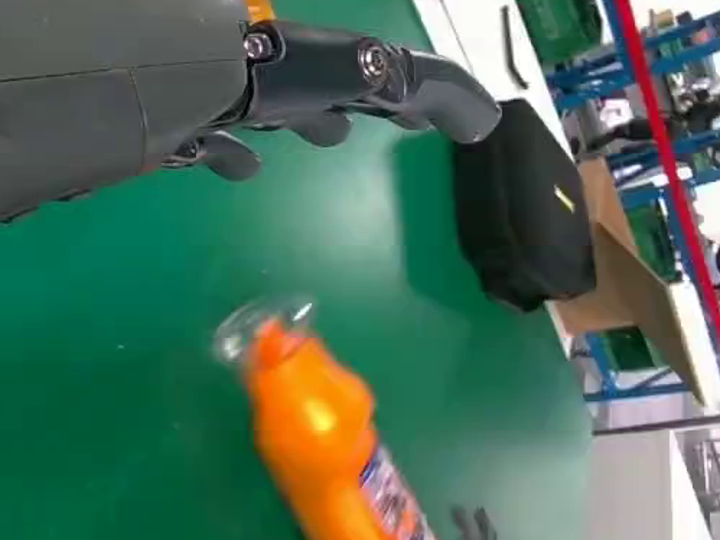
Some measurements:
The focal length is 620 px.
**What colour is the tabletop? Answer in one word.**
Green

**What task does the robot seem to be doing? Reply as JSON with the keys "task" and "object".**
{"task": "reaching to pick up or having just released an item on the table", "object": "bottle"}

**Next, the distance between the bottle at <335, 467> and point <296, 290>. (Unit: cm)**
15.6

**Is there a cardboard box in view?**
Yes, there is an open cardboard box on the right side.

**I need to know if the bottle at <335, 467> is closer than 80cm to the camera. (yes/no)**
yes

